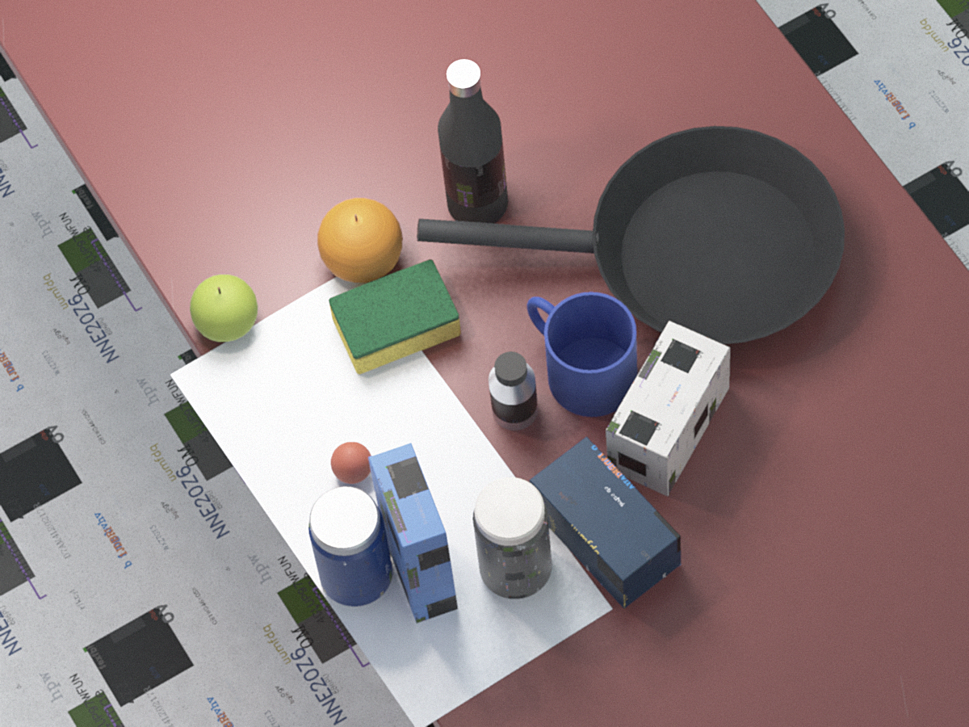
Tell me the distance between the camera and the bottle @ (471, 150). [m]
about 3.13 m
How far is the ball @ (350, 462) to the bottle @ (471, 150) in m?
about 0.31 m
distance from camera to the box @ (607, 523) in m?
about 3.03 m
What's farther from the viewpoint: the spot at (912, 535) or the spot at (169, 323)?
the spot at (169, 323)
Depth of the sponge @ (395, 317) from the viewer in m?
about 3.17 m
